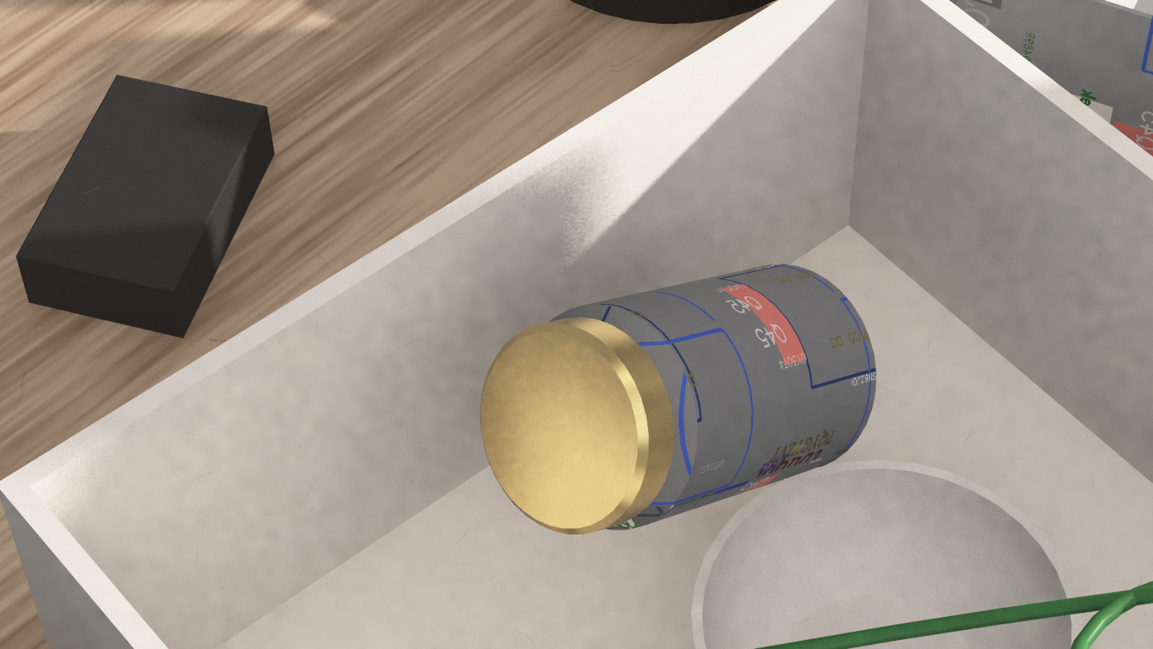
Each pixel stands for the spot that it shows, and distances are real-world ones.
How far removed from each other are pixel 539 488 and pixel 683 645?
9.4 centimetres

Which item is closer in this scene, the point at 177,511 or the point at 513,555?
the point at 177,511

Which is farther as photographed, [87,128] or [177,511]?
[87,128]

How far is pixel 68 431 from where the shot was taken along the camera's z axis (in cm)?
83.2

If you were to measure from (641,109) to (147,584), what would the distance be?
0.619 feet

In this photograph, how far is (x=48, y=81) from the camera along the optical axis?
3.034 feet

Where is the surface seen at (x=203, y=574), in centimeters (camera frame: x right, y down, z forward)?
(-10.4, 7.0, 75.0)

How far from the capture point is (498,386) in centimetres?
71.1

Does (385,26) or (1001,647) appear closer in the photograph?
(1001,647)

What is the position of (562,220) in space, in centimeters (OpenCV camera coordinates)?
(-0.4, -2.9, 75.8)

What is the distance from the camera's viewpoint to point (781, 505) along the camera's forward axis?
0.769 m

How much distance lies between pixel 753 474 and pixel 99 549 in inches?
6.95

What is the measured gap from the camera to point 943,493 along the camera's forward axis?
30.35 inches

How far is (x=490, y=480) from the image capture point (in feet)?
2.670

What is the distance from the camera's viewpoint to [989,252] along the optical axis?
814 millimetres

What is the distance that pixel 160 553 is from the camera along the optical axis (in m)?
0.729

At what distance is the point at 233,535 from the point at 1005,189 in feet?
0.804

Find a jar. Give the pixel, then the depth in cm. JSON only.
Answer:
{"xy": [676, 398], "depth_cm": 69.6}
